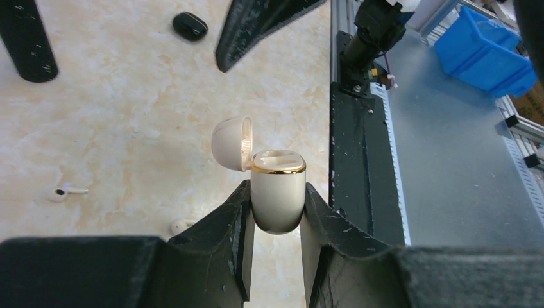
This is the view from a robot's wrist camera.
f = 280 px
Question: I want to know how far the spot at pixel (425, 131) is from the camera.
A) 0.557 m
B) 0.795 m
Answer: A) 0.557 m

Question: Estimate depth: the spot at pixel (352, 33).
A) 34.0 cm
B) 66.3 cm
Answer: B) 66.3 cm

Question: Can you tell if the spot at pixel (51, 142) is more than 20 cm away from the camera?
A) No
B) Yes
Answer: B) Yes

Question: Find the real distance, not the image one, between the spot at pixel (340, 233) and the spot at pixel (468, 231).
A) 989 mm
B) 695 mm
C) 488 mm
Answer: C) 488 mm

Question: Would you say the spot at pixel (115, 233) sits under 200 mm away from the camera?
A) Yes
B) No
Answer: B) No

